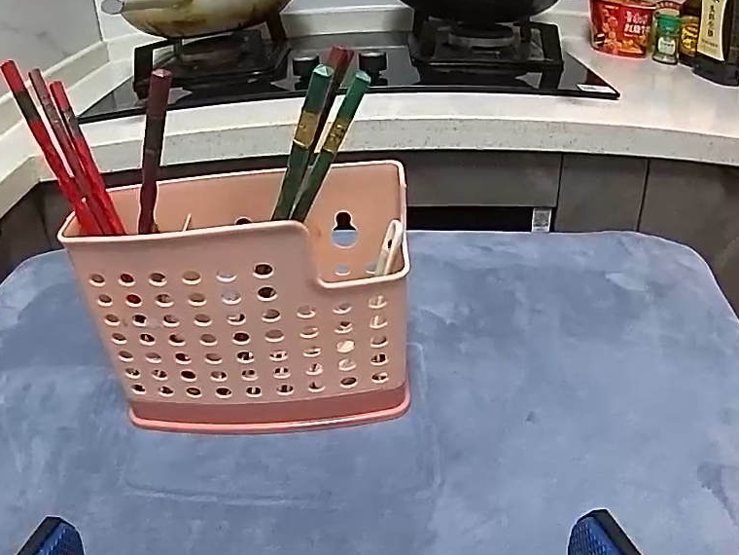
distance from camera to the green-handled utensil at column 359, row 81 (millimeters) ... 235
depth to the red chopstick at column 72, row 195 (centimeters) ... 32
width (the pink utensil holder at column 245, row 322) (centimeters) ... 18
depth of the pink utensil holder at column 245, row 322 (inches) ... 13
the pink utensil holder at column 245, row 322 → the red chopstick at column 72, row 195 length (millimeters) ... 126
